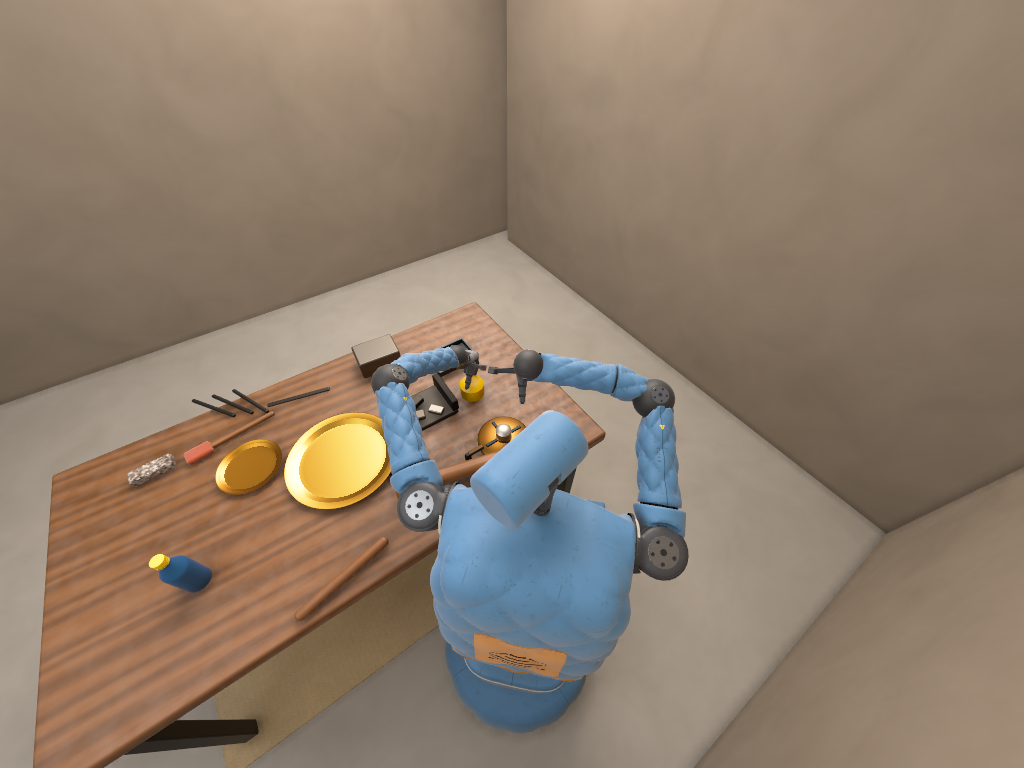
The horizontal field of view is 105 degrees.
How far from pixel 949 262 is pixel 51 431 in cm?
435.2

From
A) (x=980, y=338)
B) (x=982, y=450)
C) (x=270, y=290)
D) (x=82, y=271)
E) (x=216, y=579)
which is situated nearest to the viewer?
(x=216, y=579)

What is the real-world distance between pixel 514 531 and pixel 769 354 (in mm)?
1900

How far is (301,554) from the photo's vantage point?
1.114 m

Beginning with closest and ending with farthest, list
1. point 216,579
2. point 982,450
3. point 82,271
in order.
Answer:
point 216,579
point 982,450
point 82,271

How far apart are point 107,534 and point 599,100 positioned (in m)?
2.847

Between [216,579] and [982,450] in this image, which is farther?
[982,450]

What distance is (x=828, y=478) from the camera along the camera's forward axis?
2.062 m

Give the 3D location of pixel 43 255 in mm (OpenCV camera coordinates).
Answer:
(-2518, -691, 2113)

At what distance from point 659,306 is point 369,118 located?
7.373ft

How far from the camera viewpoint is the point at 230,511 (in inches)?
46.99

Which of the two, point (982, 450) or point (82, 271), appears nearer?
point (982, 450)

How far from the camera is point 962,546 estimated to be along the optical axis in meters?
1.275

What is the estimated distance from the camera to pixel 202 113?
83.29 inches

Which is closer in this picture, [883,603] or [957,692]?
[957,692]

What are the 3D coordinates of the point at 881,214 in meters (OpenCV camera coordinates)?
(1.355, -0.621, 1.441)

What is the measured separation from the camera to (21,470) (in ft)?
6.998

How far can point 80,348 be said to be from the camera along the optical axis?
2.467m

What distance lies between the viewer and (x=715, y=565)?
72.34 inches

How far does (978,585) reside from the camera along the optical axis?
1.041m

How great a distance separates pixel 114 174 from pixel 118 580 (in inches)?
85.78

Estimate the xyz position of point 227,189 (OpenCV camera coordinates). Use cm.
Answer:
(-172.4, -117.9, 238.3)

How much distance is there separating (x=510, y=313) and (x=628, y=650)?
7.213 ft
